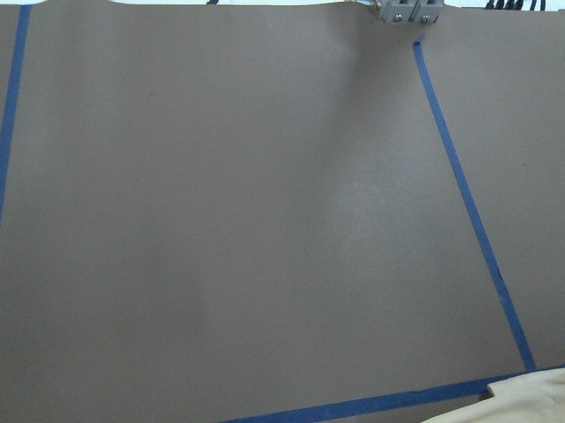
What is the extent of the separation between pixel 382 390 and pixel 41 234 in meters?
0.284

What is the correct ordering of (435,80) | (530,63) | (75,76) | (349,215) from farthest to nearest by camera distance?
(530,63), (435,80), (75,76), (349,215)

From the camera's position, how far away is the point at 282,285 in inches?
12.74

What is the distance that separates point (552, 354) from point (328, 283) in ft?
0.616

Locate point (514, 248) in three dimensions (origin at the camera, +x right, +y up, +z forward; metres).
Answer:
(0.205, -0.031, 0.363)

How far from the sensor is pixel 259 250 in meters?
0.333

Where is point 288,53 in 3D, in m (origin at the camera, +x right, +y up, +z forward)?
(0.005, 0.166, 0.424)

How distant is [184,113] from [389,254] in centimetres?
22.3

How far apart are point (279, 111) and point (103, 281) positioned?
21.6cm

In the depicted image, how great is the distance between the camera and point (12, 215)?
320 mm

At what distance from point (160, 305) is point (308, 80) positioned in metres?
0.257

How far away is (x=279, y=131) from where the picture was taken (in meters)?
0.384

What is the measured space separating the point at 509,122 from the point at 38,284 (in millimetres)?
456

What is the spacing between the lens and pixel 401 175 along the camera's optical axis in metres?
0.380

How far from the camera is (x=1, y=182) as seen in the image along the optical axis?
12.98 inches

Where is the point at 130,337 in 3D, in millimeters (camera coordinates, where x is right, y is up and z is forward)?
(-109, -89, 294)

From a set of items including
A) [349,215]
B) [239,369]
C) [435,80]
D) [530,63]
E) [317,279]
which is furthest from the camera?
[530,63]

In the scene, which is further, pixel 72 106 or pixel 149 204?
pixel 72 106

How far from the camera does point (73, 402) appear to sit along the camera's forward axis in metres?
0.273

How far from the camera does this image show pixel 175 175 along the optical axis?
352 mm

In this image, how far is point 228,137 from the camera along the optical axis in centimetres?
37.5

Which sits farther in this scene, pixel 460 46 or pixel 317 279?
pixel 460 46
